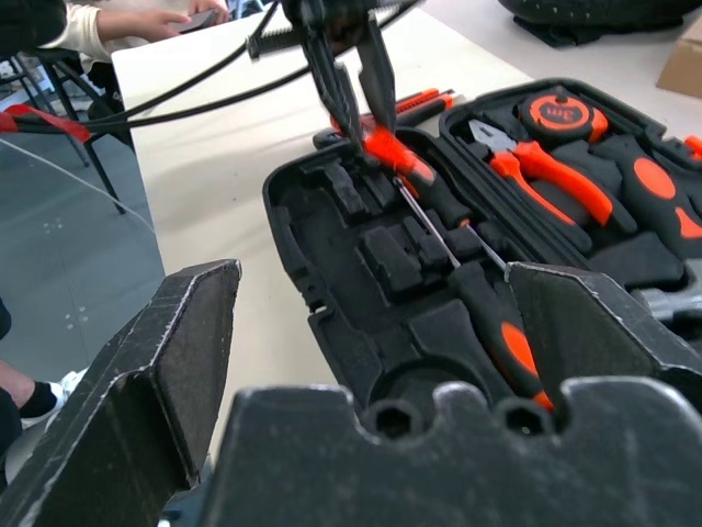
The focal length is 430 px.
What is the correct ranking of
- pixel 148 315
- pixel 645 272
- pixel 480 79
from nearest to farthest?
pixel 148 315, pixel 645 272, pixel 480 79

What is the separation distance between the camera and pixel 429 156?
0.33m

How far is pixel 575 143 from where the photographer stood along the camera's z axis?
318mm

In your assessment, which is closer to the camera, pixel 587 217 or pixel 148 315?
pixel 148 315

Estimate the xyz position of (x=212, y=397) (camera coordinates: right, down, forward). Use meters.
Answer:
(-0.024, 0.024, 0.078)

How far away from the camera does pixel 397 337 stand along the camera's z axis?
0.807 ft

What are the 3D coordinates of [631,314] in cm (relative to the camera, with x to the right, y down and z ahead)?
(4.3, 0.8, 6.5)

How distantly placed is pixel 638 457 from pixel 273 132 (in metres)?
0.41

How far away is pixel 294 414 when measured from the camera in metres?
0.05

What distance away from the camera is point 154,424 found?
0.06 meters

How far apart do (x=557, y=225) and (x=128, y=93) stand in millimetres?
473

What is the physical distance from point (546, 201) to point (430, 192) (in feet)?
0.25

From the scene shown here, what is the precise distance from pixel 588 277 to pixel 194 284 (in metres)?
0.07

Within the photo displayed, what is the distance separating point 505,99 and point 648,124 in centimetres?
10.5

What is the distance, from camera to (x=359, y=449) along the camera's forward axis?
0.04 m

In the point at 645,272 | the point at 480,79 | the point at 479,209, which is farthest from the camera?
the point at 480,79

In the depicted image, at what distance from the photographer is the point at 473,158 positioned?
313 mm

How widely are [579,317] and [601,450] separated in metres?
0.03

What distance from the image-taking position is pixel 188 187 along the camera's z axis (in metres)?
0.38

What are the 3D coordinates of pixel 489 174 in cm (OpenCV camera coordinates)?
(9.9, -6.0, 29.9)

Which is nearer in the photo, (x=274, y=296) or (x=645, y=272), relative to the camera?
(x=645, y=272)

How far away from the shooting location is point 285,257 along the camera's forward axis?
0.903 ft

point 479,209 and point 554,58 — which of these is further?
point 554,58
